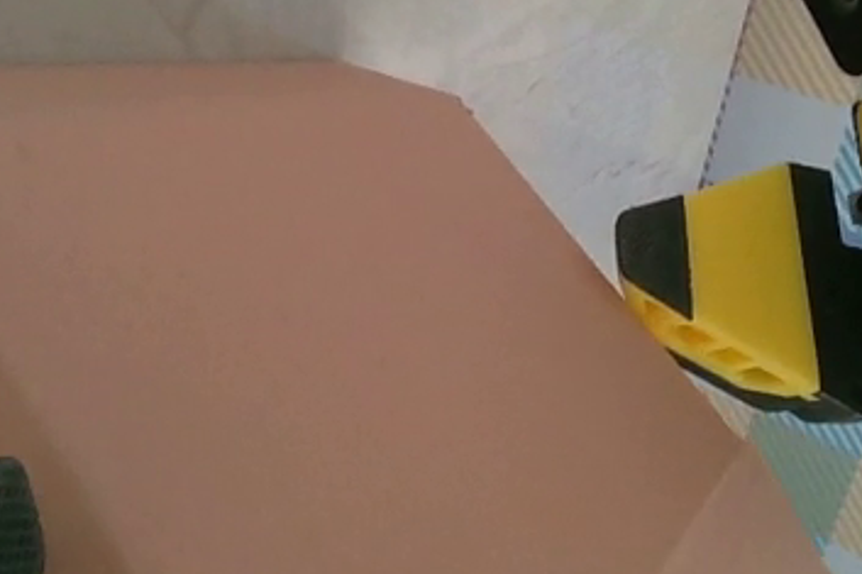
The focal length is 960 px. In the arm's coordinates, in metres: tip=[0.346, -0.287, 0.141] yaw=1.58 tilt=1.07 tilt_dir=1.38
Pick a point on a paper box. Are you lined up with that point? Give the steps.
Paper box: pixel (216, 392)
Where the gripper would land if lowered vertically: (100, 314)
Gap right in the picture ≈ 0.004 m
Gap up in the picture ≈ -0.011 m
Picture right, in the arm's axes = (cos(yaw), sin(yaw)) = (cos(1.58), sin(1.58)) = (-0.009, 1.000)
Picture up, in the arm's axes = (-sin(yaw), cos(yaw)) = (-1.000, -0.009)
Move = gap right × picture right + gap up × picture up = 0.004 × (-0.009, 1.000) + (-0.011) × (-1.000, -0.009) = (0.011, 0.004) m
Goal = tip + move = (0.346, -0.287) + (0.011, 0.004) = (0.357, -0.283) m
Length of the move = √(0.011² + 0.004²) = 0.012 m
Lined up (within 0.02 m)? 0.012 < 0.02, so yes
